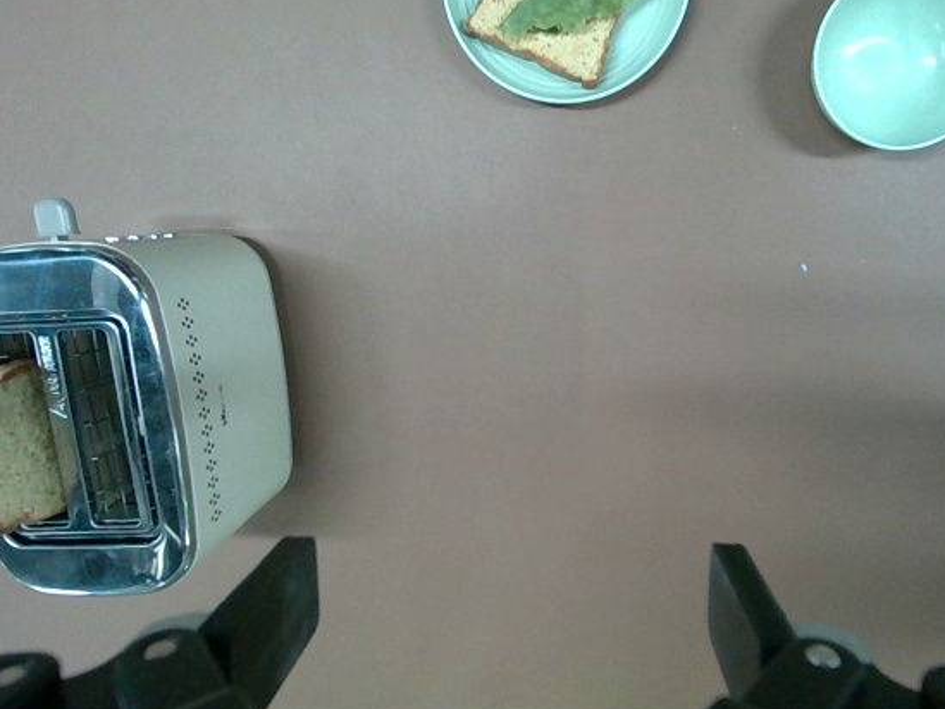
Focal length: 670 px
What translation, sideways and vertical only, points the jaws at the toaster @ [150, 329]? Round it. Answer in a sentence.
In its own frame, the gripper should go toward the toaster by 26 centimetres left and 4 centimetres up.
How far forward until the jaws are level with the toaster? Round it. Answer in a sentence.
Measured along the approach axis, the fingertips are short of the toaster by 28 centimetres.
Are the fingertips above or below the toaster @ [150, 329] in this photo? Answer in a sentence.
In the photo, the fingertips are below the toaster @ [150, 329].
